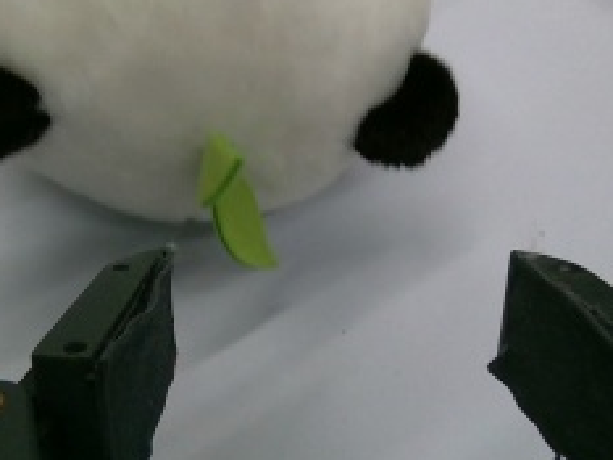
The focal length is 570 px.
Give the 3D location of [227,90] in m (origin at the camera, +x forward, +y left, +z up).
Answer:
(0.125, 0.017, 0.030)

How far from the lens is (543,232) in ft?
0.671

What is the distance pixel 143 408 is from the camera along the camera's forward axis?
0.268 ft

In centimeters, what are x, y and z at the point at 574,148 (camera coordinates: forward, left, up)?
(23.1, -10.6, 3.2)

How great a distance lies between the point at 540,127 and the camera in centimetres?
23.5

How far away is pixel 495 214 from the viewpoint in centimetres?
20.6

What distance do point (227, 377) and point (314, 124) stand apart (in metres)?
0.073

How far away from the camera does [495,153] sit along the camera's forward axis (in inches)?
8.81

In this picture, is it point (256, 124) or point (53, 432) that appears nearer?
point (53, 432)

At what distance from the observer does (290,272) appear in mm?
180

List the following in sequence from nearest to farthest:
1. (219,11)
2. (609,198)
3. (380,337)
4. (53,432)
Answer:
(53,432), (219,11), (380,337), (609,198)

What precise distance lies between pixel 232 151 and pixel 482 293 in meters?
0.099

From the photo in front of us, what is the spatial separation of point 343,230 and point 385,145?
0.052 meters

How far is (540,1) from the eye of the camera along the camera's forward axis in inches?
11.35

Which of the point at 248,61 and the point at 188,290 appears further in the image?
the point at 188,290

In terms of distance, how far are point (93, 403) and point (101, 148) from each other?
0.081 m

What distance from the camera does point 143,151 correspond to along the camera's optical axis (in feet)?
0.443

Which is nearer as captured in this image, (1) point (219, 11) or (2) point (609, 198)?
(1) point (219, 11)

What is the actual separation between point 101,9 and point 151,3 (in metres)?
0.010

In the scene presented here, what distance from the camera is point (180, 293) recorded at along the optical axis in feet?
0.559

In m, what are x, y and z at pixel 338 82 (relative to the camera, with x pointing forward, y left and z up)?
(0.131, -0.007, 0.033)

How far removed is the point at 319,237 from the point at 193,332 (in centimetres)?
5.3

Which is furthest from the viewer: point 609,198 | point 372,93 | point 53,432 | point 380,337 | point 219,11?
point 609,198
